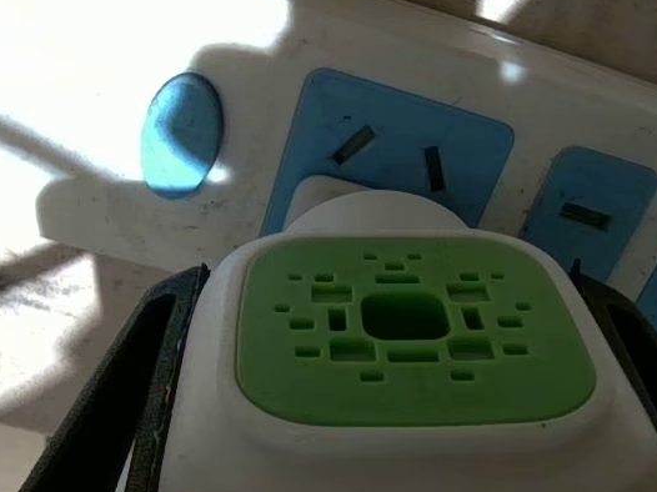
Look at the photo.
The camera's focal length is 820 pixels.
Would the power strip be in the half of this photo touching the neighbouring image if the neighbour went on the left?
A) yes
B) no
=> A)
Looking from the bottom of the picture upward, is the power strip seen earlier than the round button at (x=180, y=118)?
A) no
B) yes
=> A)
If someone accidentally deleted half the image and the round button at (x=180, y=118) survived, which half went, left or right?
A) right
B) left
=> A)
